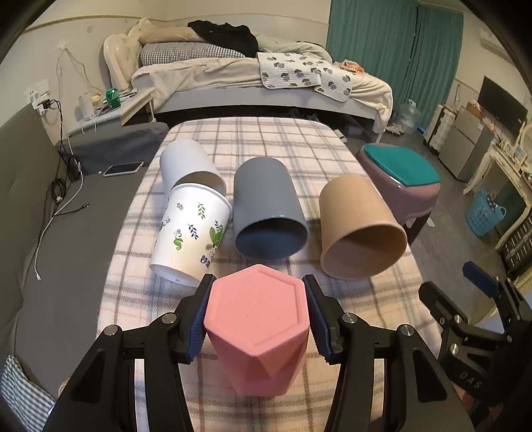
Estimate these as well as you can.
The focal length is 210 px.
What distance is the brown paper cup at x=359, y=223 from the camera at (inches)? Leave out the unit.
5.8

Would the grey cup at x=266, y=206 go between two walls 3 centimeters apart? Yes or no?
no

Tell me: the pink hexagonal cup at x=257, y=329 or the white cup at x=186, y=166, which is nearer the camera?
pink hexagonal cup

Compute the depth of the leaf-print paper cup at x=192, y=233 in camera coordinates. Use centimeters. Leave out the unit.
16.3

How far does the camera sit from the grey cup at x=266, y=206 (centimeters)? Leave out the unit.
17.0

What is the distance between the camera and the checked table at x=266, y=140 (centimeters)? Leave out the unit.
37.8

